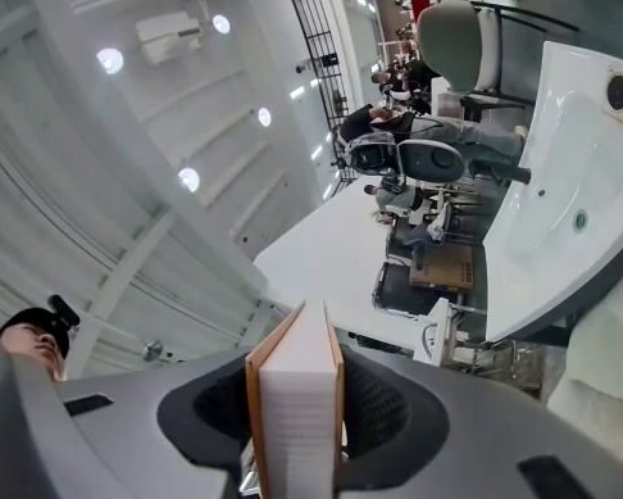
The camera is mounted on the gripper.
Please tell me the depth of point column 182, row 112 as seen from the camera. (Unit: feet) Answer: 10.1 feet
Would point column 227, row 204 be more than 8 feet from the camera in this shot? Yes or no? Answer: yes
Tell me how far into the scene point column 251, row 158 sits, measured from the camera. (Unit: feet) Answer: 15.7 feet
Could you work out the distance between point column 227, row 204 and point column 182, row 112 in feet? Answer: 7.7 feet
